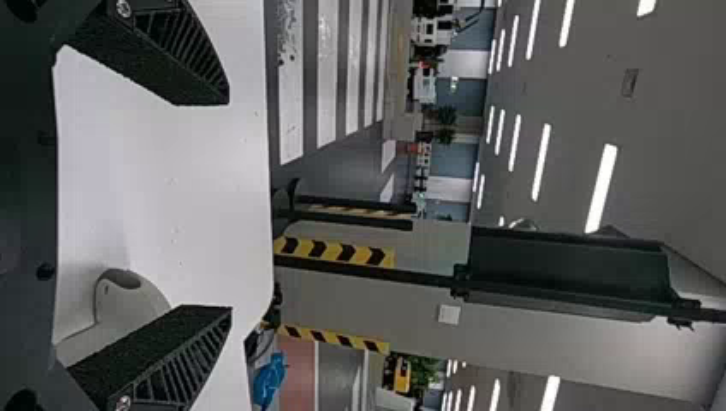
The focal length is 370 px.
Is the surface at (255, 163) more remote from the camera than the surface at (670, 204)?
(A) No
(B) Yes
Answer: A
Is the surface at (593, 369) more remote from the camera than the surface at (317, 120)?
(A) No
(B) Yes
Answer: A
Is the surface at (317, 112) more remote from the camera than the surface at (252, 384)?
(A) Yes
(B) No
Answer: A
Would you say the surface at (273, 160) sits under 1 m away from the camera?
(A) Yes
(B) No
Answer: B
